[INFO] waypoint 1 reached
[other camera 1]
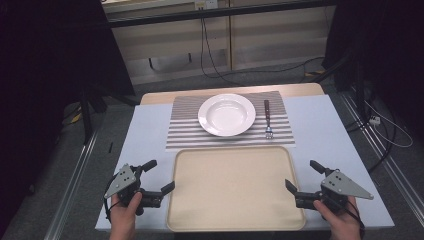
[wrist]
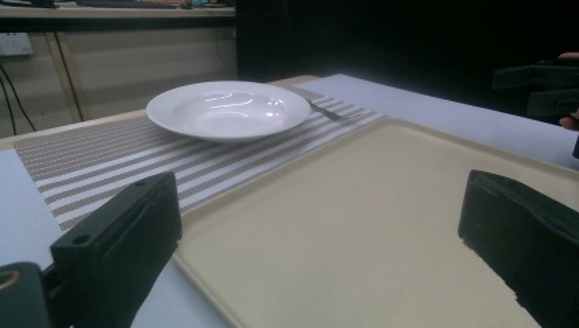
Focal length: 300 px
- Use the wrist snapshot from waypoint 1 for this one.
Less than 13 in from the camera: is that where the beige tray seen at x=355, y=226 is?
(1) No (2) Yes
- 2
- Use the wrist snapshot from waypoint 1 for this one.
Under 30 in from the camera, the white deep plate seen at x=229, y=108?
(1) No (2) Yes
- 2
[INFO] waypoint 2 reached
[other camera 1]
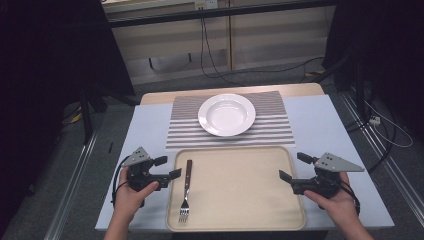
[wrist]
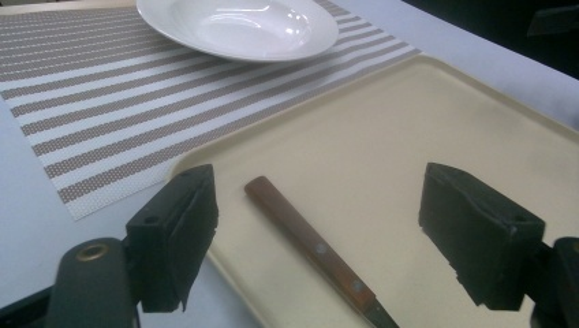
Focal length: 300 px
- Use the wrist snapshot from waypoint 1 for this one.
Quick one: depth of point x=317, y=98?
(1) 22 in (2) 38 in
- 1
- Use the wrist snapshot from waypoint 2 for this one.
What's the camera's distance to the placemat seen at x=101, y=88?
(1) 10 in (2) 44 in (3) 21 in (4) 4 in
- 1
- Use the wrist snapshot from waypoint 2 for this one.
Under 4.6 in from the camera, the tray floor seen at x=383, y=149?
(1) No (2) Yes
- 1
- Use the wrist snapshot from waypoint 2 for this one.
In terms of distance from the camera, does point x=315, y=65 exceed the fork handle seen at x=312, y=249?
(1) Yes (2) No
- 1
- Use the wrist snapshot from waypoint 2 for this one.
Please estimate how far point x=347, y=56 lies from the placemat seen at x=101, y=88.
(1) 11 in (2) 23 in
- 1
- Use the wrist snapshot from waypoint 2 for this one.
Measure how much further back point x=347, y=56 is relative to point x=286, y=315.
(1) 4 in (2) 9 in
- 2
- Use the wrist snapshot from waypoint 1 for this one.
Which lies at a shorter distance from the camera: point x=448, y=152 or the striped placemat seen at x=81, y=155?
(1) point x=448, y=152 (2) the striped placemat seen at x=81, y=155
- 2
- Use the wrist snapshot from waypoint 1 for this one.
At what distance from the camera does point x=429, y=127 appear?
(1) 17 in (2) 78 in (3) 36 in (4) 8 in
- 1
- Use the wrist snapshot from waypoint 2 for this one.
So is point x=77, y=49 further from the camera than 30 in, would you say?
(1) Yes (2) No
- 2
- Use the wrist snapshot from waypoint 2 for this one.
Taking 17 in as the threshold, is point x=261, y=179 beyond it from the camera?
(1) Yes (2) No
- 2
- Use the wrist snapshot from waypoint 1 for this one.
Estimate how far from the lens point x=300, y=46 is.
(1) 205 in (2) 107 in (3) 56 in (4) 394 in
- 3
